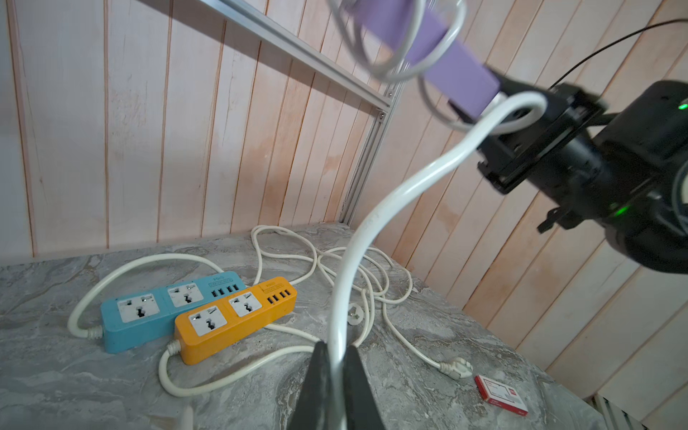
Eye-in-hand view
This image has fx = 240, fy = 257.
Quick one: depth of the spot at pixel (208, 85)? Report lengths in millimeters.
409 millimeters.
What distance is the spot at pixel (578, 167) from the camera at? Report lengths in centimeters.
21.3 centimeters.
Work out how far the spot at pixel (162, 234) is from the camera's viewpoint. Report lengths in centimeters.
45.7 centimeters.
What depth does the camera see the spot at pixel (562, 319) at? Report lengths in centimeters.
53.7 centimeters.
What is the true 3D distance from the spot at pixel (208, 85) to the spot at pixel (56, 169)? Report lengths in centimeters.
23.4 centimeters.
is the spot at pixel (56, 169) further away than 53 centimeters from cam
No.
